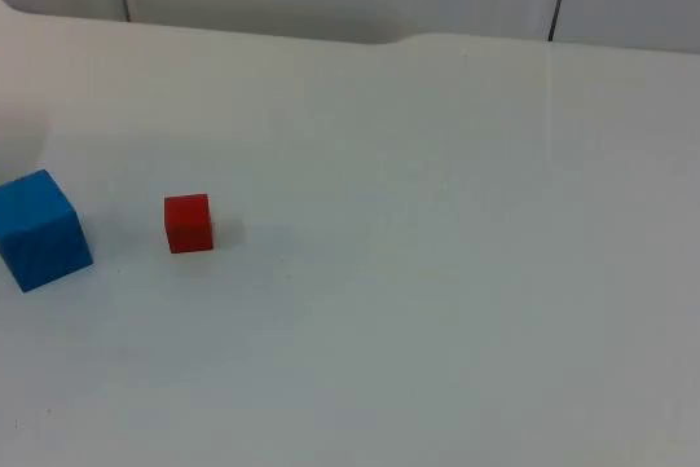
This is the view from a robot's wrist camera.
Suppose the small red cube located at (186, 211) gets towed away from the small blue cube located at (31, 221). Which side of the small red cube located at (186, 211) is at the back, left or right?
Answer:
left
Which one, the small blue cube located at (31, 221) or the small red cube located at (186, 211), is not the leftmost of the two?
Answer:
the small red cube
